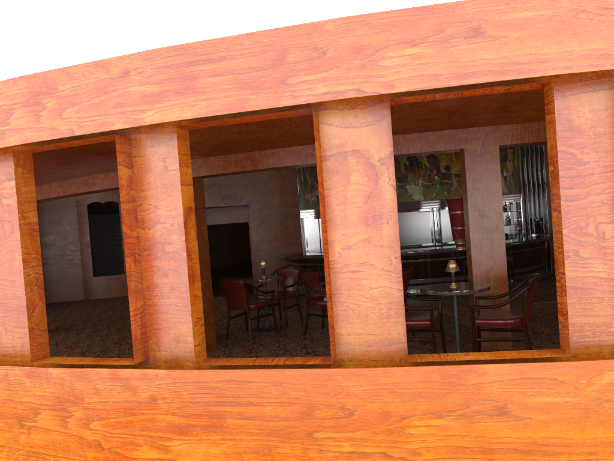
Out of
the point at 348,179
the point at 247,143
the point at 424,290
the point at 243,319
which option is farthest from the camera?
the point at 243,319

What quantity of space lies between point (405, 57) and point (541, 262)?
39.2ft

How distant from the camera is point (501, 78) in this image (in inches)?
108

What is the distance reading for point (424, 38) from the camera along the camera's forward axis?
279 cm

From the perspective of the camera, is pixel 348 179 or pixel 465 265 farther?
pixel 465 265

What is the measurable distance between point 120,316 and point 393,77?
27.0ft

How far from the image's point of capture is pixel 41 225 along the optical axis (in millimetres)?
12637

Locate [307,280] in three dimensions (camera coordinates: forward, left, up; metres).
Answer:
(6.96, -0.01, -0.55)

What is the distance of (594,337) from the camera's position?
2.93m

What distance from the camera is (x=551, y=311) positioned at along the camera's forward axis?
23.3 ft

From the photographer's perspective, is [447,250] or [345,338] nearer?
[345,338]

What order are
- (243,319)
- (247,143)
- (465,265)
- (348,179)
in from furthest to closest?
(465,265)
(243,319)
(247,143)
(348,179)

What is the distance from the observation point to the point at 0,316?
3.92 m

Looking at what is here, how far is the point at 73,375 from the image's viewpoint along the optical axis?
3.41 metres

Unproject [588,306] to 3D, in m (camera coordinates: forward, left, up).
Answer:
(2.92, -1.55, -0.38)

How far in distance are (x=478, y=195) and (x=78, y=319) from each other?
7.54 m

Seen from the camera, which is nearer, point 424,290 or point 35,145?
point 35,145

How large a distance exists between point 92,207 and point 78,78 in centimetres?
1659

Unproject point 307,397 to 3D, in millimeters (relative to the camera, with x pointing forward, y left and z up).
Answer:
(2983, -2, -896)

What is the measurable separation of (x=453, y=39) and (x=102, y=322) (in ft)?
26.5

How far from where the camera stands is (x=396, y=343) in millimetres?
3084

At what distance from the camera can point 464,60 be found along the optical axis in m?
2.76

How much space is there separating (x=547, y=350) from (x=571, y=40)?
5.36ft
